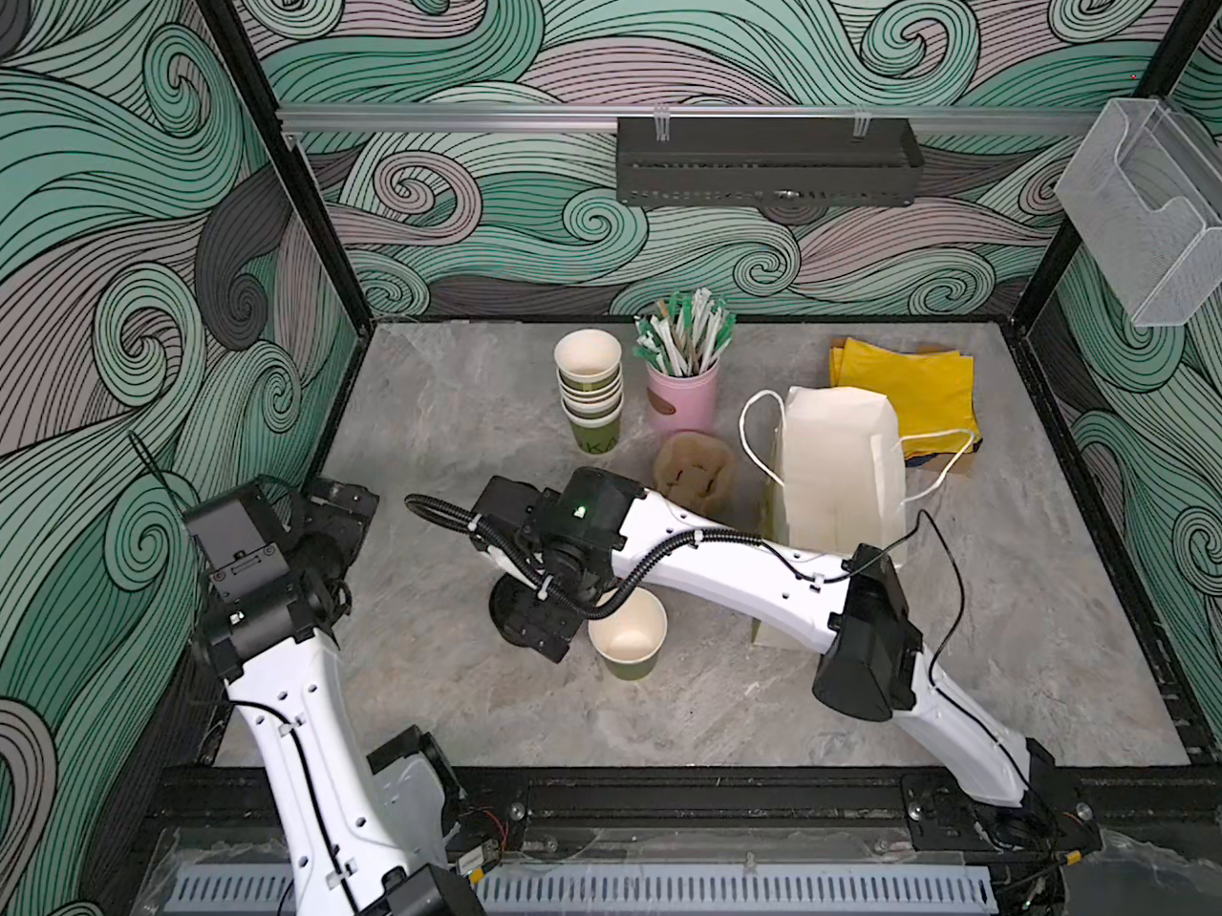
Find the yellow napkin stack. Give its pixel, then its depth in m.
(934, 395), 1.066 m
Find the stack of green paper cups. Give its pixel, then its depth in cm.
(589, 362), 96.8 cm
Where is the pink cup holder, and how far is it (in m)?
(674, 404), 0.995 m
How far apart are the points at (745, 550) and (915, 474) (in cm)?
58.2
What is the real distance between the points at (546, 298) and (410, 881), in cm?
94.5
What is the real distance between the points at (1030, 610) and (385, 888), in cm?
81.1
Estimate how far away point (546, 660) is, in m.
0.859
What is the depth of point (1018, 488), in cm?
101.2
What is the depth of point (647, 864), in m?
0.721
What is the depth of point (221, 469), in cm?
88.7
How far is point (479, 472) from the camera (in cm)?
103.9
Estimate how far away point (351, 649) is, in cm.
86.7
